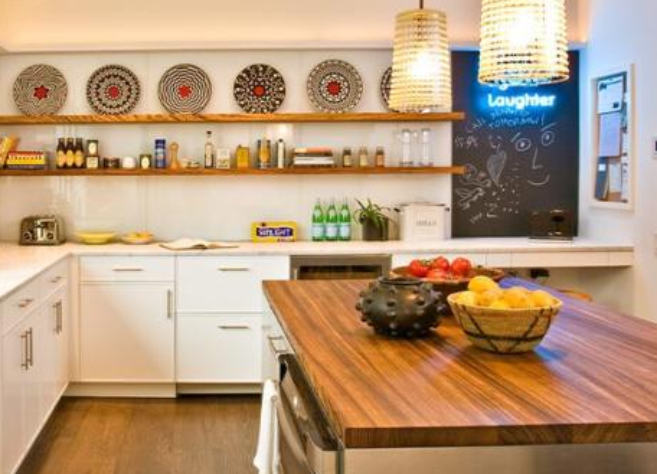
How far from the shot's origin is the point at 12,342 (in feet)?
9.41

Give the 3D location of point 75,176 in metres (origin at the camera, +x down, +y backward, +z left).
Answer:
(-0.43, -4.65, 1.81)

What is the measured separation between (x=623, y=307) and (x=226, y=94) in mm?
3044

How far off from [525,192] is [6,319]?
3.72 meters

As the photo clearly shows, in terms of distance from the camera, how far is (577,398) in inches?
62.2

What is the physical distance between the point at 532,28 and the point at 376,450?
3.96ft

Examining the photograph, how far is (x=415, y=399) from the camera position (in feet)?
5.05

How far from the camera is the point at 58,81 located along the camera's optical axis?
4.62 m

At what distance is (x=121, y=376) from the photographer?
421 cm

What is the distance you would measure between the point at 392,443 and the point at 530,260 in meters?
3.42

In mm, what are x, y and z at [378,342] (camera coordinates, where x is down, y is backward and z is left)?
(306, -2078, -141)

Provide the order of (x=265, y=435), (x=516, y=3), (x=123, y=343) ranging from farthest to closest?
(x=123, y=343)
(x=265, y=435)
(x=516, y=3)

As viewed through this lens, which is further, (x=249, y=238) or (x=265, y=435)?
(x=249, y=238)

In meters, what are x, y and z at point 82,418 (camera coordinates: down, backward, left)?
(1.03, -3.90, 1.42)

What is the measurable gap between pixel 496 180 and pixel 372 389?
12.3 feet

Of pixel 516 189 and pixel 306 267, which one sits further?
pixel 516 189

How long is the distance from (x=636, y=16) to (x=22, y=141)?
13.9 ft

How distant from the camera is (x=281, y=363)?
83.6 inches

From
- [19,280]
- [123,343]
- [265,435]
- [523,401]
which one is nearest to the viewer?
[523,401]

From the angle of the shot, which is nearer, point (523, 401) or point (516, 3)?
point (523, 401)

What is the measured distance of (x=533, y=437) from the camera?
4.60ft

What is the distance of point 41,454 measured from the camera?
134 inches

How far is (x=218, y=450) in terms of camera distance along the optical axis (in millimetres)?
3523
